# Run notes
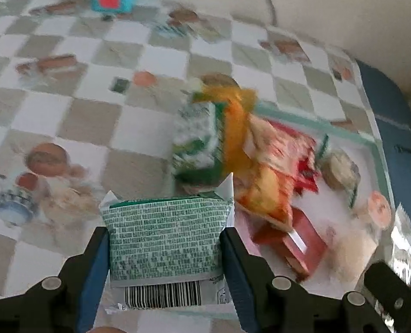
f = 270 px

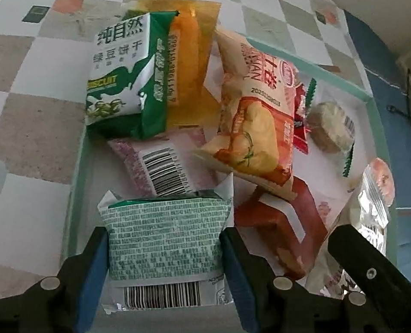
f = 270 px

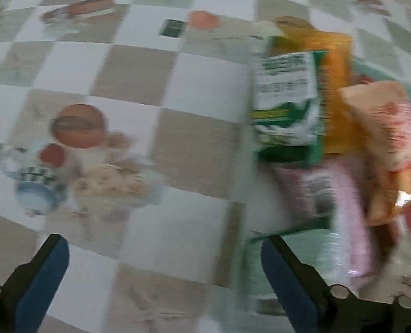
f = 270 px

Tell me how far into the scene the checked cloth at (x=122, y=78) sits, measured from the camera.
214 mm.
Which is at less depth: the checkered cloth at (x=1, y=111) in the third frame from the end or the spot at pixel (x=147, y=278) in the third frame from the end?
The spot at pixel (x=147, y=278) in the third frame from the end.
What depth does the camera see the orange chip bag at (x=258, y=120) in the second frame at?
133 mm.
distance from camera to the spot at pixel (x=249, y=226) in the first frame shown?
232 mm.
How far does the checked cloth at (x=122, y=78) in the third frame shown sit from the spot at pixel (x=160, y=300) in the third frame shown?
184 mm.
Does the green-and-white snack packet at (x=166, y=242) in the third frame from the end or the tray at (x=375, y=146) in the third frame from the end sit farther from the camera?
The tray.
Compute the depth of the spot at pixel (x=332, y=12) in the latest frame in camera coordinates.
266 mm.
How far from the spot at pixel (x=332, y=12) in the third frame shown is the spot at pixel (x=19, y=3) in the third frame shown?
416 mm.
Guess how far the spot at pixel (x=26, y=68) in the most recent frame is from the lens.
212 mm.
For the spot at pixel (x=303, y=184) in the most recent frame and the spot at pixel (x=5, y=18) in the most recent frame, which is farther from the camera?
The spot at pixel (x=5, y=18) in the most recent frame.
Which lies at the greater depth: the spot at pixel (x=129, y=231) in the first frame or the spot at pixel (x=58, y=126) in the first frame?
The spot at pixel (x=58, y=126) in the first frame.
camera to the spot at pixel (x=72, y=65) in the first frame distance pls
313 mm.
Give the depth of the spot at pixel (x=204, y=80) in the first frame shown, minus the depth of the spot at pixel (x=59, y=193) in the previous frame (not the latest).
199 mm.
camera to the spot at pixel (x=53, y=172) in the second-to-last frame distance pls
152 mm.
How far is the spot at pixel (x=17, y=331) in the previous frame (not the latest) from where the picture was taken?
54 mm.
